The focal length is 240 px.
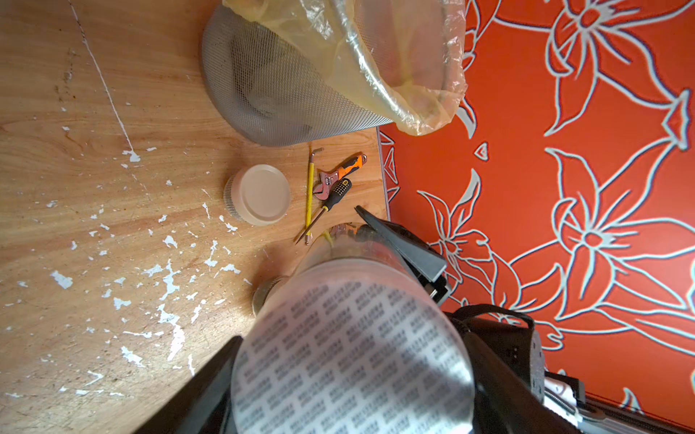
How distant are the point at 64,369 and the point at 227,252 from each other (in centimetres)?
18.9

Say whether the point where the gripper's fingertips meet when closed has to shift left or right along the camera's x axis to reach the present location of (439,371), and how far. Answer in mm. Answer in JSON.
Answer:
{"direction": "right", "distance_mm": 26}

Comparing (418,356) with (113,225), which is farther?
(113,225)

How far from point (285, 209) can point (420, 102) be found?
9.09 inches

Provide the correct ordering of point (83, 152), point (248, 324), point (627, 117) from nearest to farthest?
point (83, 152), point (248, 324), point (627, 117)

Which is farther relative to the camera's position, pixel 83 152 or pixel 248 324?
pixel 248 324

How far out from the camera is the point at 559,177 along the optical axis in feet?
1.758

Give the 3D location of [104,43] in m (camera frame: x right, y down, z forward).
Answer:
(-0.286, -0.180, 0.281)

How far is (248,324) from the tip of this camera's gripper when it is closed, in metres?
0.373

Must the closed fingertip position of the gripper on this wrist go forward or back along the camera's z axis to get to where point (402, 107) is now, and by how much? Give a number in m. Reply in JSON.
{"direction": "forward", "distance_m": 0.144}

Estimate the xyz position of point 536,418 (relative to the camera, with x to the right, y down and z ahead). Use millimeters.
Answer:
(45, 47, 59)

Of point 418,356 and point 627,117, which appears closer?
point 418,356

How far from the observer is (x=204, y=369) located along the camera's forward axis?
0.252ft

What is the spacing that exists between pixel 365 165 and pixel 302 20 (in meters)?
0.482

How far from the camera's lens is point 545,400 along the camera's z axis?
367 millimetres

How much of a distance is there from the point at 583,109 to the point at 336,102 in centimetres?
53.9

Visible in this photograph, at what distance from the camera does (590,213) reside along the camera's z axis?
513 millimetres

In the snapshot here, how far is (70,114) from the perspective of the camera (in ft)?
0.855

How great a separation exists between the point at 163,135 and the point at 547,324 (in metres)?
0.858

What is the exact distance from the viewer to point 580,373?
0.573 m

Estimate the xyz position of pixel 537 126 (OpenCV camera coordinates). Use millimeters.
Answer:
(417, -175, 545)

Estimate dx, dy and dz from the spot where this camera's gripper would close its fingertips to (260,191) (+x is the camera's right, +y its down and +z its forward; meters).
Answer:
(-0.127, -0.075, 0.245)

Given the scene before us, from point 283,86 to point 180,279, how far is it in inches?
10.96

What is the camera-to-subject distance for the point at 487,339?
25.8 cm

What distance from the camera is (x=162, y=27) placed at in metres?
0.322

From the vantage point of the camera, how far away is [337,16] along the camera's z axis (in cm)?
17.9

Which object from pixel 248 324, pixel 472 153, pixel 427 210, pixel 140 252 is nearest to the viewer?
pixel 140 252
